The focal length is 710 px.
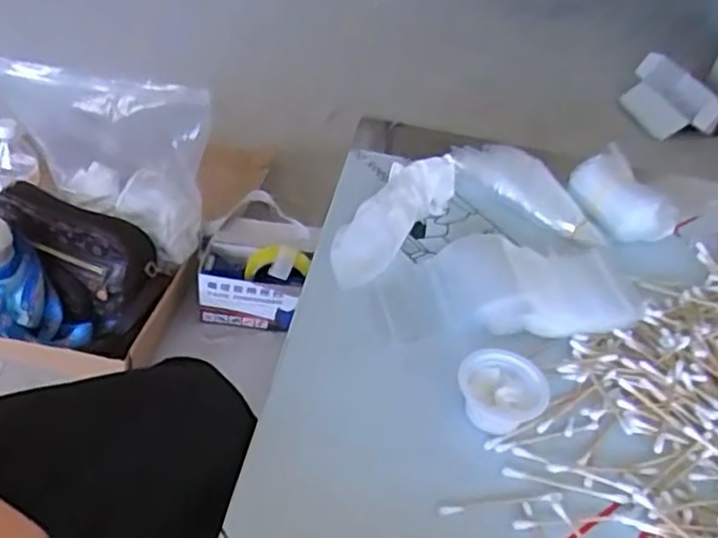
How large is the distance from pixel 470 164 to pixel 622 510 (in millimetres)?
311

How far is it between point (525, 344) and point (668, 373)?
92mm

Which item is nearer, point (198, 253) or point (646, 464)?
point (646, 464)

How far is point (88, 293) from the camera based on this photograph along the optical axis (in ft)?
3.203

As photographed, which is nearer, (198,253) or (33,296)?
(33,296)

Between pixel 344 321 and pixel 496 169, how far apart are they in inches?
8.04

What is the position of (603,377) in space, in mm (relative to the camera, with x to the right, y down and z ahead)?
(160, 71, 464)

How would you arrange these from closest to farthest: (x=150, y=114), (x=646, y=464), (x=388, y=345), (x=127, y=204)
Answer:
1. (x=646, y=464)
2. (x=388, y=345)
3. (x=150, y=114)
4. (x=127, y=204)

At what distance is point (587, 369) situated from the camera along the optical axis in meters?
0.467

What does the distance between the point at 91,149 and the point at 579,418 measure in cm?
79.8

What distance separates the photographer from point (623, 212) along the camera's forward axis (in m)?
0.562

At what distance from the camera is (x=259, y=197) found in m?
1.196

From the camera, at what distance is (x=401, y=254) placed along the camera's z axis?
21.31 inches

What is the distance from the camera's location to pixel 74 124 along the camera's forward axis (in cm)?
98.0

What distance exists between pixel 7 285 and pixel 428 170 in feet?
2.034

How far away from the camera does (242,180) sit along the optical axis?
4.488 feet

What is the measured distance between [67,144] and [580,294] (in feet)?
2.565

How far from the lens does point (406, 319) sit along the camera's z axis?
1.642 feet

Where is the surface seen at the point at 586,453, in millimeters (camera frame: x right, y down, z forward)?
(136, 111, 427)

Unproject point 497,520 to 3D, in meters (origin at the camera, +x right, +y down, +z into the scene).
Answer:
(0.077, 0.141, 0.396)

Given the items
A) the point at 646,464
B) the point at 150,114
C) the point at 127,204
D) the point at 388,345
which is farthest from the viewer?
the point at 127,204

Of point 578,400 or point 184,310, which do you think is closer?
point 578,400

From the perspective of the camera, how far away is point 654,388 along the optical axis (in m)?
0.460
